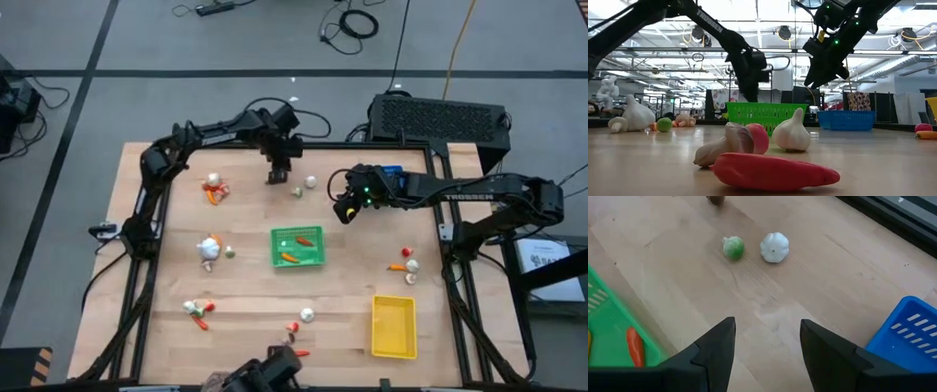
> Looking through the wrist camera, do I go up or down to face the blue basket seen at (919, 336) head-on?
down
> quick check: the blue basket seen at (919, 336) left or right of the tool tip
right
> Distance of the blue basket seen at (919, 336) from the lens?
0.193 metres
